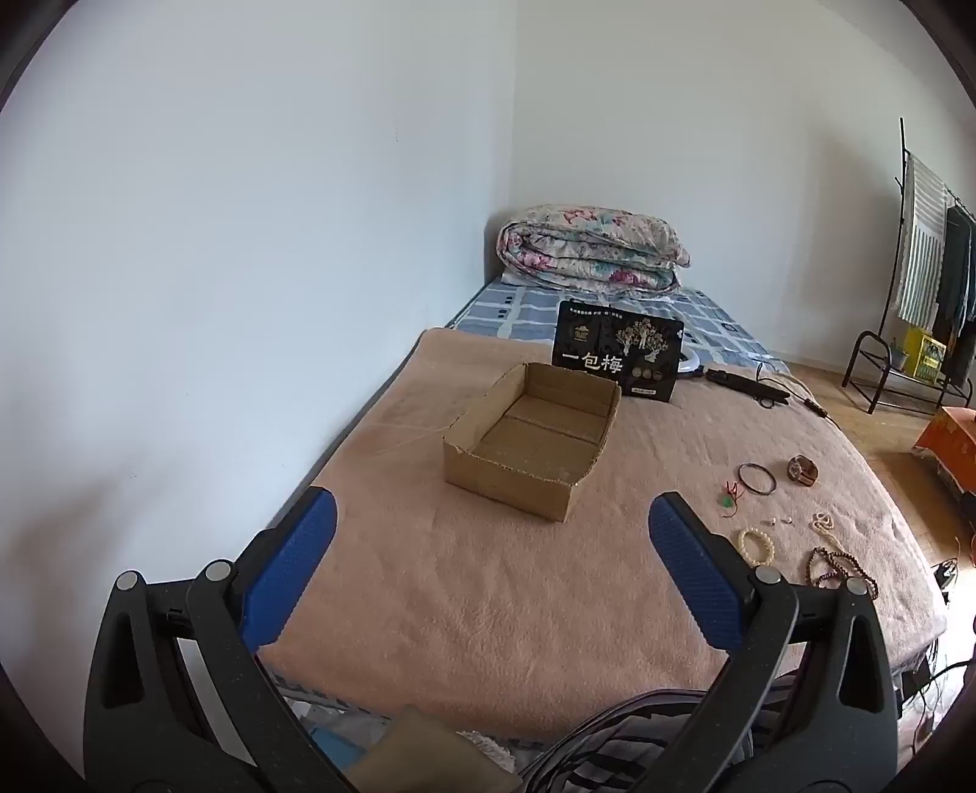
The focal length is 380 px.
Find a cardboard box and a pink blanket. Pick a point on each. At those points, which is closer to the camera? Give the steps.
Cardboard box: pixel (526, 444), depth ≈ 52.1 cm
Pink blanket: pixel (473, 609), depth ≈ 30.4 cm
Comparison: 30.4 < 52.1
Answer: pink blanket
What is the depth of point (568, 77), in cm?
133.5
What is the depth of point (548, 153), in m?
1.55
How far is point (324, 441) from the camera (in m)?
0.50
